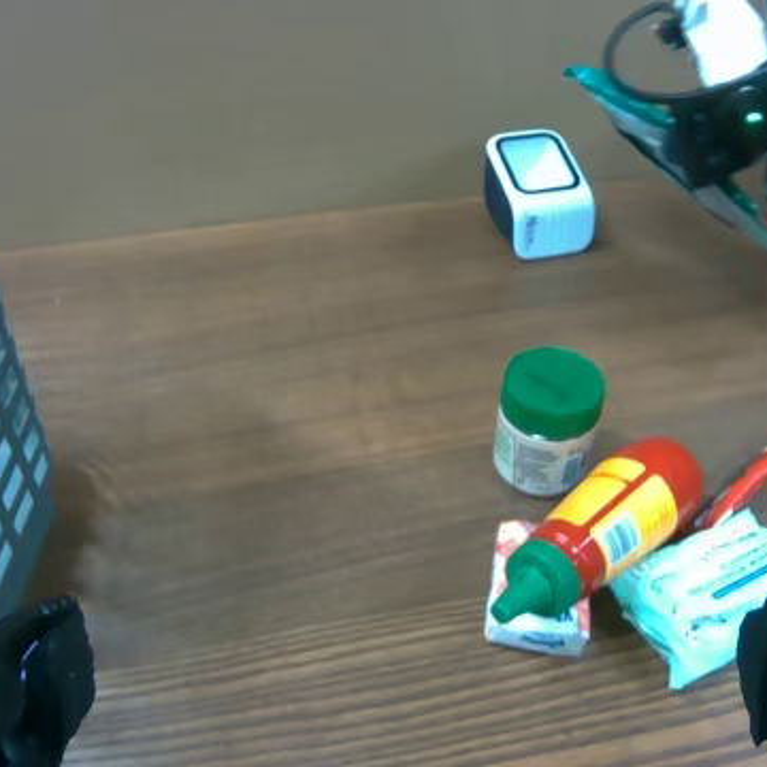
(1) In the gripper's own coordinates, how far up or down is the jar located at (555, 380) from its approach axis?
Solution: You'd move 121 mm down.
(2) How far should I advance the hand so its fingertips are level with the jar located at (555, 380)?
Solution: Estimated 333 mm.
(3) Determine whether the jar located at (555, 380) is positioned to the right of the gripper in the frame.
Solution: Yes.
